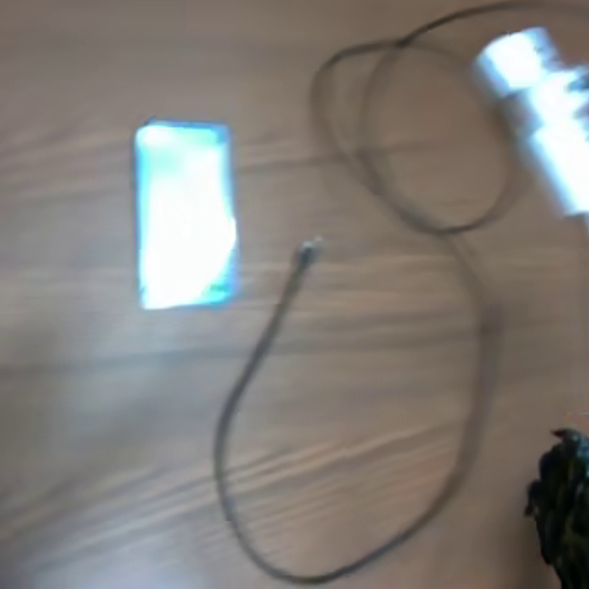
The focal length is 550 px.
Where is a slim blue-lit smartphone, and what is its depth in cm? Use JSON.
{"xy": [187, 221], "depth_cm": 46.7}
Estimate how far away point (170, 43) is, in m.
0.491
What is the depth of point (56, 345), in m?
0.436
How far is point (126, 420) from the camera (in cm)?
44.3
